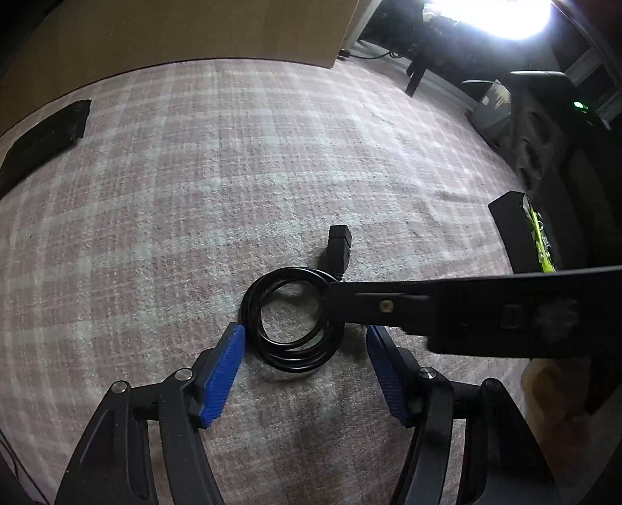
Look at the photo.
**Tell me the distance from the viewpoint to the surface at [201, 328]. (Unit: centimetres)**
Looking through the camera, the surface at [201, 328] is about 13.1 cm away.

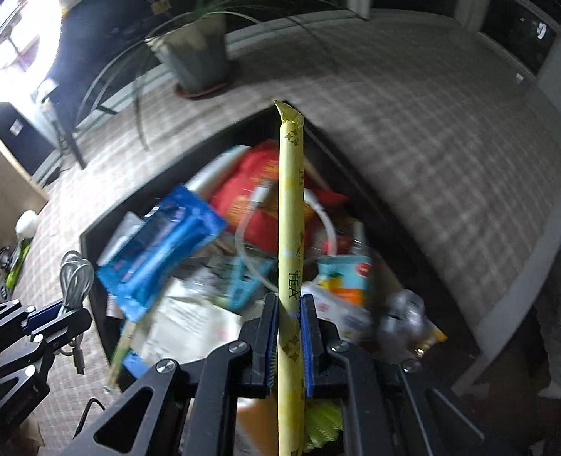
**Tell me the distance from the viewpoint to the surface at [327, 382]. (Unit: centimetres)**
Looking through the camera, the surface at [327, 382] is about 6.2 cm away.

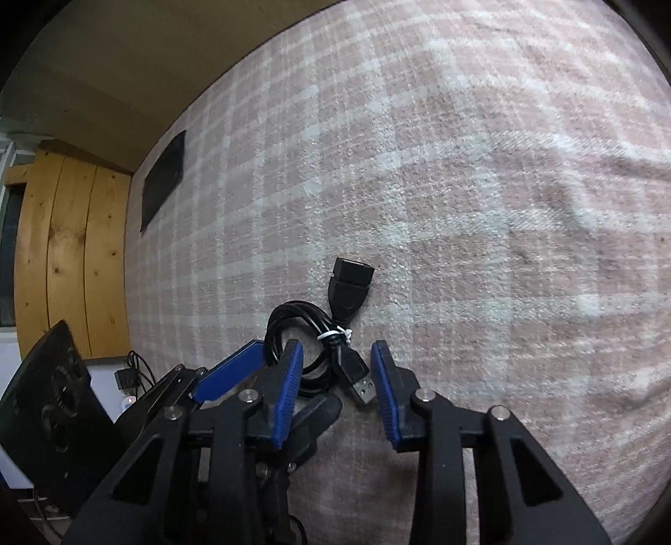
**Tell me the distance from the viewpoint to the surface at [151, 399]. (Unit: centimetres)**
Looking through the camera, the surface at [151, 399] is about 10.9 cm away.

